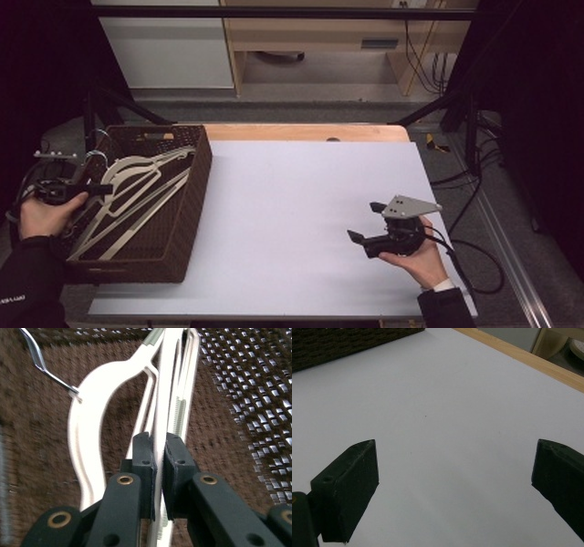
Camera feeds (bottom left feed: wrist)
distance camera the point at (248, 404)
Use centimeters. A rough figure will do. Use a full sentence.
Seen from the camera, the point at (248, 404) lies at a depth of 26 cm.
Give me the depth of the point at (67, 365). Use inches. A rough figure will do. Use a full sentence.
Along the camera's viewing axis, the point at (67, 365) is 10 in out.
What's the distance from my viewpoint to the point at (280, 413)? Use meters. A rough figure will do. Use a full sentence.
The point at (280, 413) appears at a camera distance of 0.22 m.
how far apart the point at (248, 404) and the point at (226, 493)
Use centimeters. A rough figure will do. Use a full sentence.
The direct distance between the point at (248, 404) and the point at (226, 493) works out to 23 cm.
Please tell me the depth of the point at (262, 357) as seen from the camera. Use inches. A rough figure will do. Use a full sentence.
From the lens, the point at (262, 357) is about 9 in away.
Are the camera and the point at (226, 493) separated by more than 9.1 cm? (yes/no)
No.
